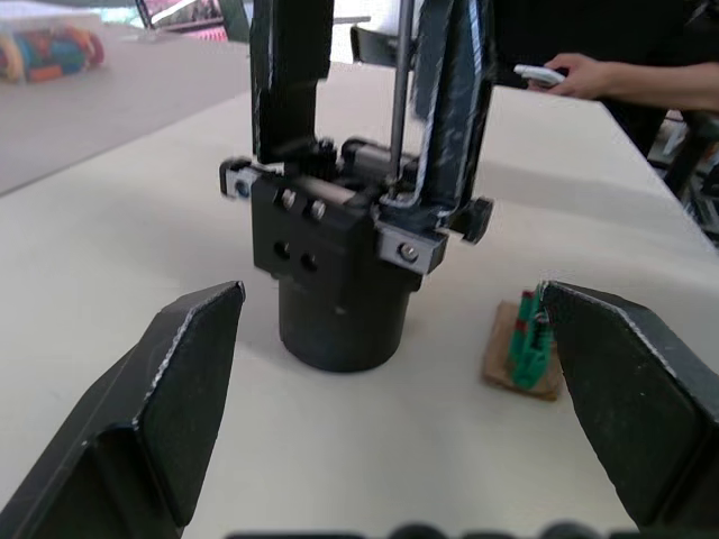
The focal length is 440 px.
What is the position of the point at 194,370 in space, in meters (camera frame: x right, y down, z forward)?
(-0.027, 0.017, 0.073)

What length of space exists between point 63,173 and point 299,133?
0.201 metres

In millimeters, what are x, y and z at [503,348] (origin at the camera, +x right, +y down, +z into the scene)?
(56, 31, 171)

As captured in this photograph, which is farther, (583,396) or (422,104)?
(422,104)

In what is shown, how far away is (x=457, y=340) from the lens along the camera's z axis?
178 mm

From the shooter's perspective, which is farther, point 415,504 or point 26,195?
point 26,195

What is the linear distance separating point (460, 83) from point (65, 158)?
28.2 centimetres

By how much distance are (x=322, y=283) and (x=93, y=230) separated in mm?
154

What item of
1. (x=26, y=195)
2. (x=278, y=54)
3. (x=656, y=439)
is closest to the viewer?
(x=656, y=439)

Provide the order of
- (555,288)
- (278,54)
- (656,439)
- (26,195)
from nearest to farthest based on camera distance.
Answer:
(656,439) → (555,288) → (278,54) → (26,195)

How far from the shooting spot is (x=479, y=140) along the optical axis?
0.112 m

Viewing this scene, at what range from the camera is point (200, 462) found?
0.243 ft

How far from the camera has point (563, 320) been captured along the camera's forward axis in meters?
0.091

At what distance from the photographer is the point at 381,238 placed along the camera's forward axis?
12.1 centimetres

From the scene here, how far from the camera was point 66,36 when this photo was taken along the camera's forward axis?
428 mm

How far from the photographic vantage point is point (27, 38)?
1.276ft

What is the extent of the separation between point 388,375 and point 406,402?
0.013 meters

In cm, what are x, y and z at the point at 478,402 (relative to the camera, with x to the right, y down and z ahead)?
(4.1, 4.7, 15.3)

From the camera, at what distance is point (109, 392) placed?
0.201 feet

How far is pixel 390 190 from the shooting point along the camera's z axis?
131 millimetres

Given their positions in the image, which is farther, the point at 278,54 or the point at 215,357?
the point at 278,54

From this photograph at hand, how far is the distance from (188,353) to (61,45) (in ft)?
1.615

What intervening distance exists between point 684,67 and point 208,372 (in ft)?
3.213
